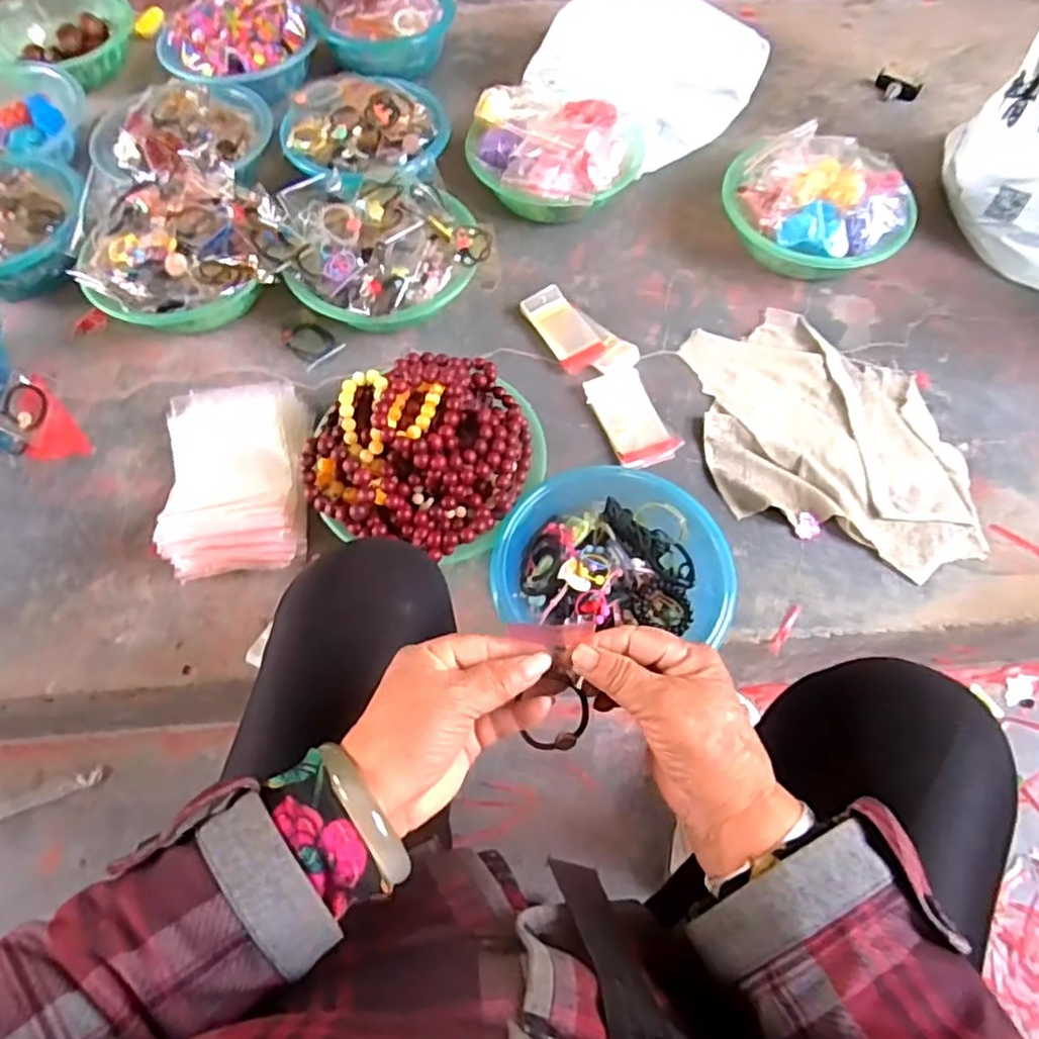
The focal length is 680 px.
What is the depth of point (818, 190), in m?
0.841
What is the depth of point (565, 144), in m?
0.875
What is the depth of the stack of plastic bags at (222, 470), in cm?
72.8
